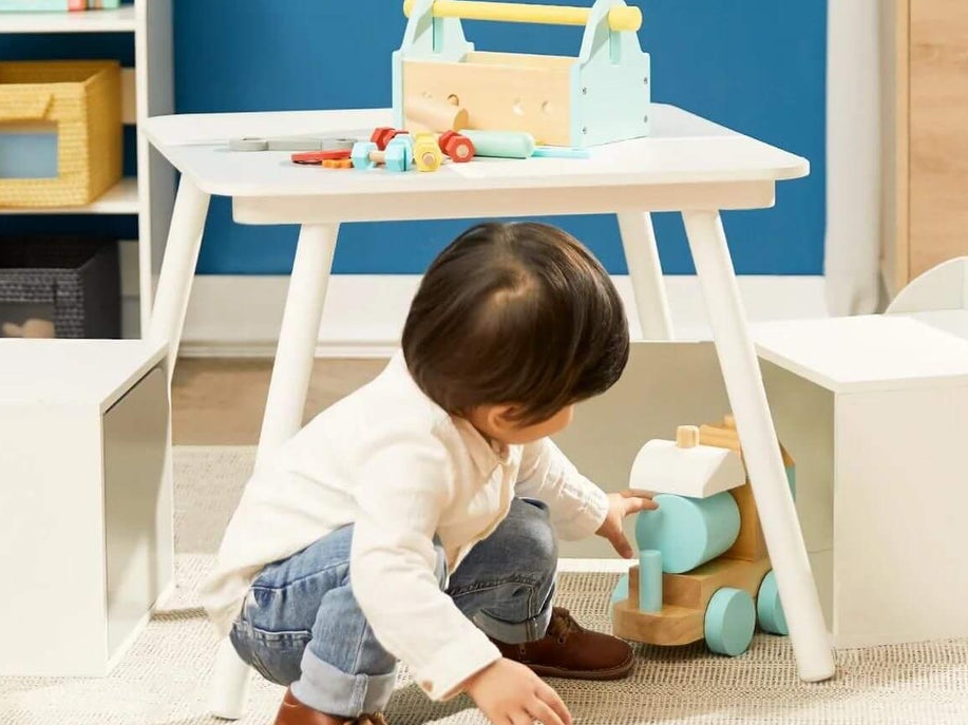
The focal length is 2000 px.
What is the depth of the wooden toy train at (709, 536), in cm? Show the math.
Edge pixels: (726, 417), (726, 657)
Real size ≈ 24.0 cm
Size in the image = 657 - 417 = 240 px
Distance from the camera = focal length · real size / size in the image = 2000 · 24.0 / 240 = 200.0 cm
